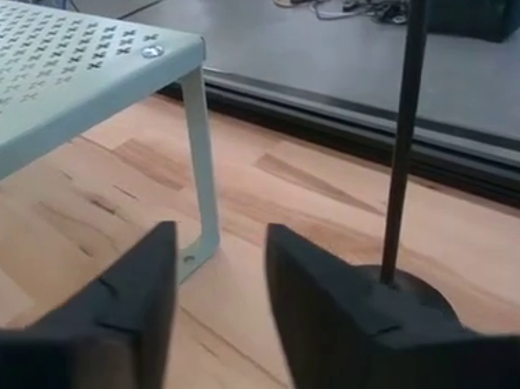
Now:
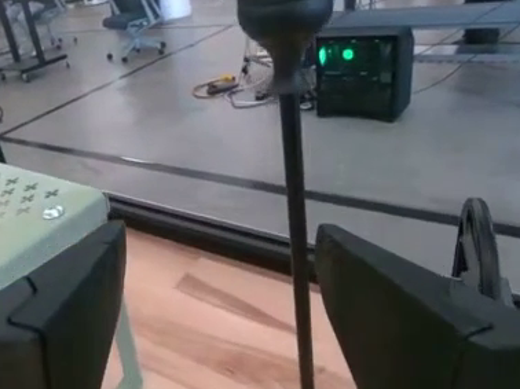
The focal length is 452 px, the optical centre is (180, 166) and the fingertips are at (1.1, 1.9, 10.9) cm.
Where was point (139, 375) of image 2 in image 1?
[217, 234]
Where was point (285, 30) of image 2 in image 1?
out of view
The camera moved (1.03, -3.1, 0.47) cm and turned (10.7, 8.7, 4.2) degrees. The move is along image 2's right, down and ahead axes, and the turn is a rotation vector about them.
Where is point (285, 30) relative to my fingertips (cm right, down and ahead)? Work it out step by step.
Match in image 1: out of view, so can't triangulate
Estimated depth: about 11.5 cm
Right of the camera = (x - centre x) * depth / focal length = (285 - 180) * 11.5 / 452 = 2.7 cm
Down from the camera = (y - centre y) * depth / focal length = (30 - 166) * 11.5 / 452 = -3.5 cm
Offset = (right, down, depth) - fingertips = (2.7, -3.5, 11.5) - (1.1, 1.9, 10.9) = (1.6, -5.4, 0.6) cm
Would closing now pinch that exact spot? no
